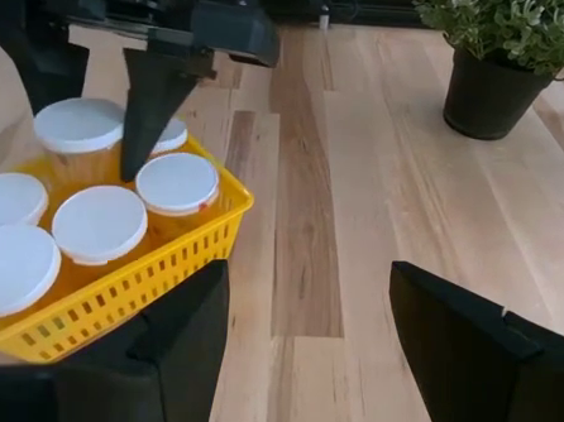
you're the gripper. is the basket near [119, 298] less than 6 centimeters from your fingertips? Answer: no
